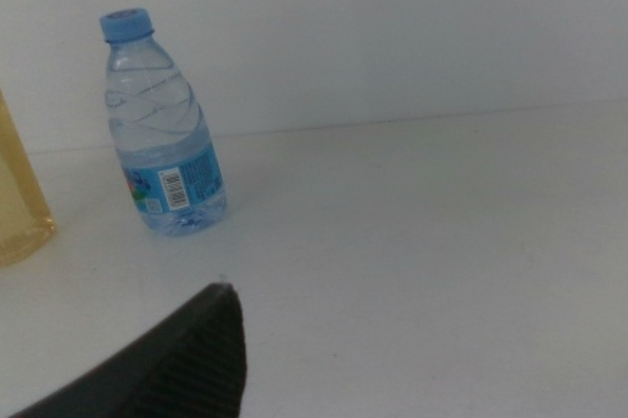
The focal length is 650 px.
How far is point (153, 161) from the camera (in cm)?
46.8
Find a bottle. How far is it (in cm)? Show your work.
Pixel: (158, 129)
Edge pixels: (121, 10), (191, 232)
Apparent size = √((191 − 121)² + (232 − 10)²) = 233 px
True size ≈ 16.8 cm
Distance from the camera = focal length × true size / apparent size = 650 × 16.8 / 233 = 46.9 cm
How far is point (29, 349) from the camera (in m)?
0.39
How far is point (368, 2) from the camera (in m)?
0.60
